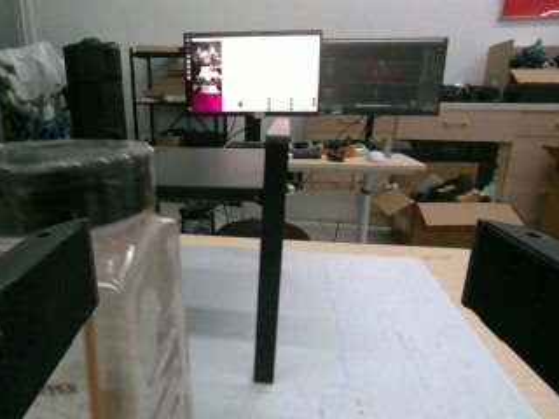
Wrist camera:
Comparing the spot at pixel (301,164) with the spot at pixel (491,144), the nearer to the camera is the spot at pixel (301,164).
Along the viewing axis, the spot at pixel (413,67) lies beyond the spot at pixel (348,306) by 129 centimetres.
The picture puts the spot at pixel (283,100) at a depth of 170 centimetres.
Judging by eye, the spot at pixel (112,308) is 11 centimetres from the camera.
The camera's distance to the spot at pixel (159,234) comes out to 14 centimetres.
